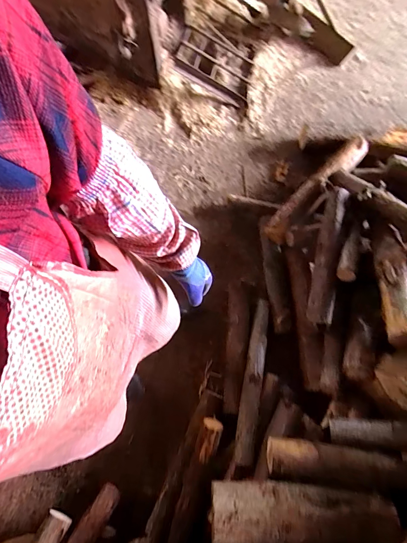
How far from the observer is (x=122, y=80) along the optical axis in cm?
167.9

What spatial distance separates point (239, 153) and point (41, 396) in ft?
5.110

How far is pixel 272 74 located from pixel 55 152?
189.0cm

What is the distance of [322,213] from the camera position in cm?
131.9

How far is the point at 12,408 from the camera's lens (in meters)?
0.190

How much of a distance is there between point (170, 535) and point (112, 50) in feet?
7.165

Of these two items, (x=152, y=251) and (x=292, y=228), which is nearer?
(x=152, y=251)

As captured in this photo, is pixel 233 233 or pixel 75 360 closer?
pixel 75 360

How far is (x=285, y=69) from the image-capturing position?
1.722 m

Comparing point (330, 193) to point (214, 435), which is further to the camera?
point (330, 193)

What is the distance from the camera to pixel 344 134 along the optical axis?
4.887 ft

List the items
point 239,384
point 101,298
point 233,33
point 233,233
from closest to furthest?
point 101,298
point 239,384
point 233,233
point 233,33

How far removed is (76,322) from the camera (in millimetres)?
260

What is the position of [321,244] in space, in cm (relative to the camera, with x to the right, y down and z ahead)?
(46.6, -10.6, 119.7)

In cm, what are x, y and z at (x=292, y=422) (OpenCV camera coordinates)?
(31.3, 52.8, 106.7)

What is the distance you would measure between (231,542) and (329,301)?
75.1 cm

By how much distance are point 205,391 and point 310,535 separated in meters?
0.530

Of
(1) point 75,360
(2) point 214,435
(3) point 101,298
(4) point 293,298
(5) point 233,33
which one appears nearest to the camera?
(1) point 75,360

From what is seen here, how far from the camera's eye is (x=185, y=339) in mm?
1306

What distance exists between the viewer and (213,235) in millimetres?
1458

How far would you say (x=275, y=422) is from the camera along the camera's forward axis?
1054mm

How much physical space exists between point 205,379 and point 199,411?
121 mm

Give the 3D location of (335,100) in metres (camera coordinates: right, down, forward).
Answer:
(0.723, -0.938, 1.671)
